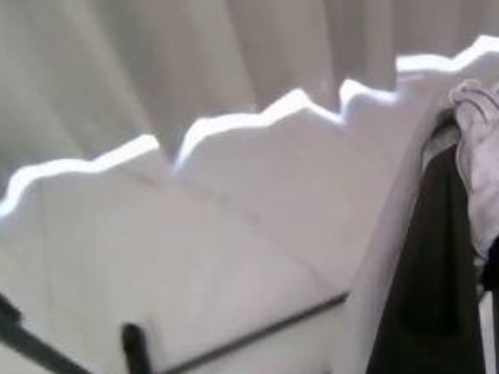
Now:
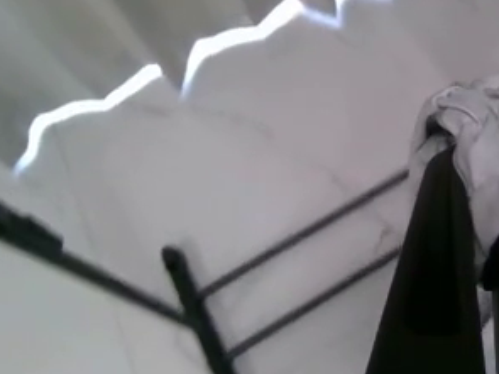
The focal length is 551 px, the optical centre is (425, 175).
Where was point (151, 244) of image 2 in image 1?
[111, 319]
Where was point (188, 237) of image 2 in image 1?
[152, 316]
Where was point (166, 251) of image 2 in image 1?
[126, 328]
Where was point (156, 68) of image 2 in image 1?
[153, 139]
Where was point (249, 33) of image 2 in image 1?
[252, 118]
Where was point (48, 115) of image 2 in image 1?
[34, 169]
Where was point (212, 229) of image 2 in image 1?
[179, 310]
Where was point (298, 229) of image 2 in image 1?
[268, 322]
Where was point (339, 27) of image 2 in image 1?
[341, 125]
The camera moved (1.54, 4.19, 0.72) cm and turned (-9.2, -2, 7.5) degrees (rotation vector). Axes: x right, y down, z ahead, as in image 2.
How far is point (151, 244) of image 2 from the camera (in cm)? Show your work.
In image 1: (111, 319)
Lens distortion: too large to triangulate
Estimated depth ≈ 117.0 cm
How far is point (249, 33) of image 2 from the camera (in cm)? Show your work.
In image 1: (252, 118)
Lens distortion: small
Corrected for the turn = (252, 118) rotated by (9.2, 2, -7.5) degrees = (257, 50)
Parallax in y = 50 − 33 = 17 px
Pixels from centre = 50 − 175 = -125 px
Depth = (focal length × move down − pixels from centre × move ahead) / parallax = (551 × 4.19 − (-125) × 0.72) / 17 = (2308.69 − (-90)) / 17 = 2398.69 / 17 = 141.1 cm
